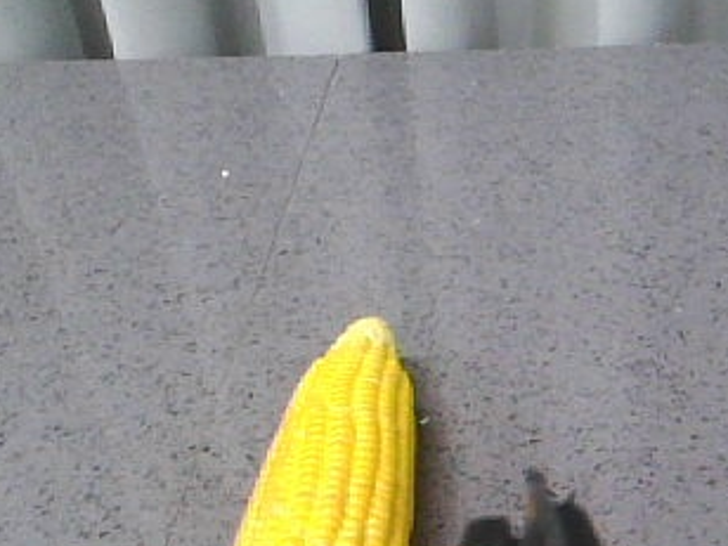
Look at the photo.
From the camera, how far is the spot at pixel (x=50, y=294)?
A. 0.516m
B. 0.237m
A
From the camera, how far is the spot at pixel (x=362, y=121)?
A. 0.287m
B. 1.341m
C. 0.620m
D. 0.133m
C
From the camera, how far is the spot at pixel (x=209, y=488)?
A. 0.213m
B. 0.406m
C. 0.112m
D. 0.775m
B
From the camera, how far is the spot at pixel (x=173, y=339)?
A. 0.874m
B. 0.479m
B
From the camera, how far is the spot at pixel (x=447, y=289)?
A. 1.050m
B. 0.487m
B
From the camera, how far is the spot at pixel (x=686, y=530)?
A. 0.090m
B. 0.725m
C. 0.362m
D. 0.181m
C
